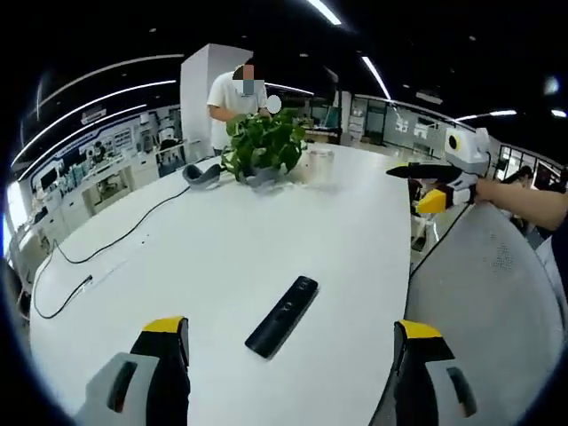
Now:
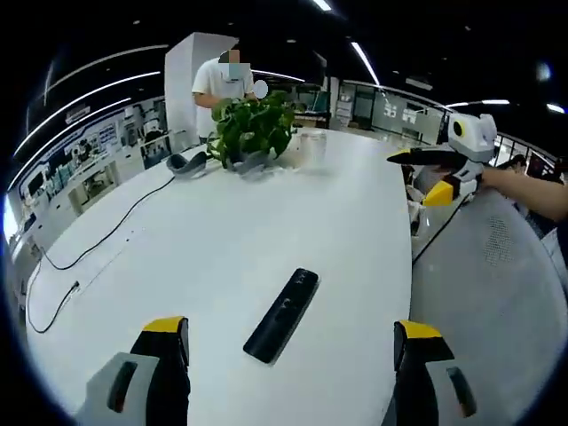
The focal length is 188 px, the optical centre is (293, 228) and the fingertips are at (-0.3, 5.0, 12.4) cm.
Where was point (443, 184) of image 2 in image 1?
[436, 192]
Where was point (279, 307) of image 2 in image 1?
[280, 309]
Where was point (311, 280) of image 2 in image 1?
[312, 287]
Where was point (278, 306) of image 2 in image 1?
[279, 308]
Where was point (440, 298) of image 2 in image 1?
[435, 306]
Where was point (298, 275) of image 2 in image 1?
[300, 282]
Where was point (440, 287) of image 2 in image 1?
[436, 296]
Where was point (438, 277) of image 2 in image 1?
[435, 286]
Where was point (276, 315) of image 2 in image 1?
[277, 316]
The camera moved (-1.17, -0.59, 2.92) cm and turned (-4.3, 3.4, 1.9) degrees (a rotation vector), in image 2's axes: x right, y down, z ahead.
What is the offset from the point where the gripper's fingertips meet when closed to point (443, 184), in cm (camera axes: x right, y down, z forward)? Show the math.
Match in image 1: (436, 192)
Lens distortion: too large to triangulate
Depth by eye ≈ 17.9 cm
Right of the camera ≈ 19.2 cm
Down from the camera ≈ -5.7 cm
From the fingertips = (right, down, depth) − fingertips = (19.2, -5.7, 17.9) − (-0.3, 5.0, 12.4) = (19.5, -10.7, 5.5) cm
Between the fingers? no
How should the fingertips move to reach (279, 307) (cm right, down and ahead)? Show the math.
Match in image 1: (280, 309)
Lens distortion: small
Corrected for the turn = (280, 309) rotated by (4.3, -3.4, -1.9) degrees = (272, 294)
Shift in y = 294 − 307 = -13 px
Pixels from centre = 294 − 228 = 66 px
Depth = (focal length × move down − pixels from centre × move ahead) ÷ shift = (188 × (-0.59) − 66 × 2.92) ÷ (-13) = (-110.92 − 192.72) ÷ (-13) = -303.64 ÷ (-13) = 23.4 cm
Right of the camera ≈ -2.0 cm
Down from the camera ≈ 10.5 cm
From the fingertips = (right, down, depth) − fingertips = (-2.0, 10.5, 23.4) − (-0.3, 5.0, 12.4) = (-1.7, 5.5, 11.0) cm
Between the fingers? no
